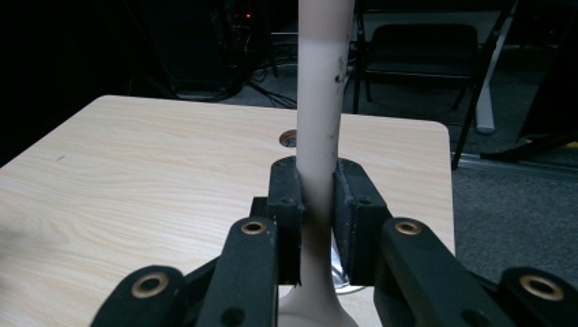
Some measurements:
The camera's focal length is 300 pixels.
the spatula seen at x=318, y=123 camera distance: 0.085 meters
the point at x=560, y=142 camera distance: 1.060 meters
the point at x=77, y=173 camera distance: 0.533 meters
the point at x=176, y=115 camera distance: 0.627 meters
the point at x=360, y=194 camera distance: 0.081 meters
